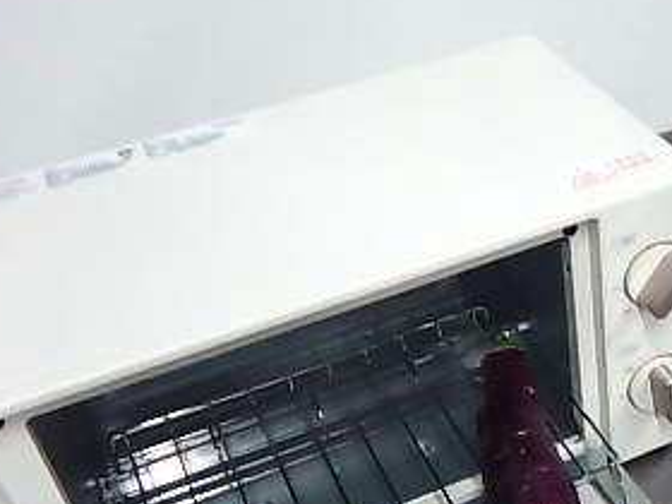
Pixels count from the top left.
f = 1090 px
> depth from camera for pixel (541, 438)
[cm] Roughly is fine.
About 54 centimetres
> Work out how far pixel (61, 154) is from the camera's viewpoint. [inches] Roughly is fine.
About 33 inches
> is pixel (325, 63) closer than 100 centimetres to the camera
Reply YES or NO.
YES
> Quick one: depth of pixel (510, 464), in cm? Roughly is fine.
About 52 centimetres
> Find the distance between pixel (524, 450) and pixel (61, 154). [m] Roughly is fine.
About 0.46 metres
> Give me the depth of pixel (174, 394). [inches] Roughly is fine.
About 27 inches
